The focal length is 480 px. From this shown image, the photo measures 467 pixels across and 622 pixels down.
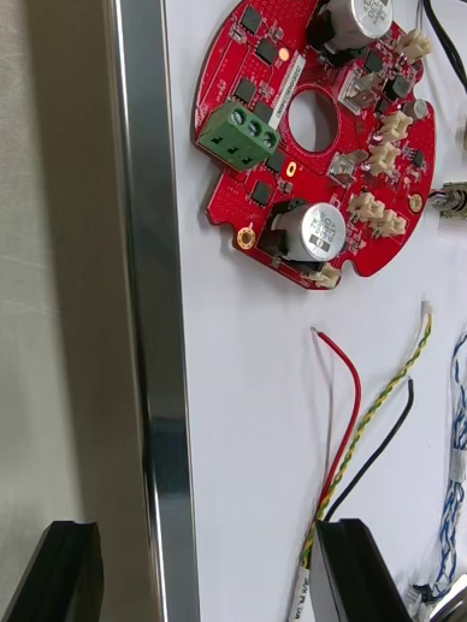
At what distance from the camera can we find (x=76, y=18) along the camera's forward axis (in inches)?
4.07

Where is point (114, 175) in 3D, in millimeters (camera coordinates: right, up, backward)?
(-29, 34, -116)

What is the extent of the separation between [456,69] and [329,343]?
0.123 metres

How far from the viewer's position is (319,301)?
170 millimetres

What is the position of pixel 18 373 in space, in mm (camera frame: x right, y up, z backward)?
(-51, -15, -110)

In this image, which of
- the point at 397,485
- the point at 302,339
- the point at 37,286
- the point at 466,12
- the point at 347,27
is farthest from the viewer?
the point at 397,485

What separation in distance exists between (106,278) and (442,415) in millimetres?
196

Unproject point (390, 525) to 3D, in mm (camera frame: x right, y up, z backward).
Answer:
(75, -103, -233)

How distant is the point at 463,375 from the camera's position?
0.253 metres

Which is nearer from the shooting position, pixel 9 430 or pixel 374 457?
pixel 9 430

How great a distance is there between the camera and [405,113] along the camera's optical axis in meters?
0.157

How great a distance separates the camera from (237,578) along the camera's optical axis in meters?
0.170

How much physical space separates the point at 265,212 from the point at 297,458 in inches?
3.70

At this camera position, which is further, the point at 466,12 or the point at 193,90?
the point at 466,12

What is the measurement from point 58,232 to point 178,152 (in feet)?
0.127

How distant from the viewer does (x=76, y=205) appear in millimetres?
111

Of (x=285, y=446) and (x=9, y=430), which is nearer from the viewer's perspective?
(x=9, y=430)

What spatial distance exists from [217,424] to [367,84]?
11.7 centimetres

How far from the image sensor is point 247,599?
176 millimetres

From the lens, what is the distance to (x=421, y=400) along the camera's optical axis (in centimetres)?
22.9

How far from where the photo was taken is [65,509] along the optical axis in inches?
4.87

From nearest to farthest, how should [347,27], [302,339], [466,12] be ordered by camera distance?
[347,27] < [302,339] < [466,12]
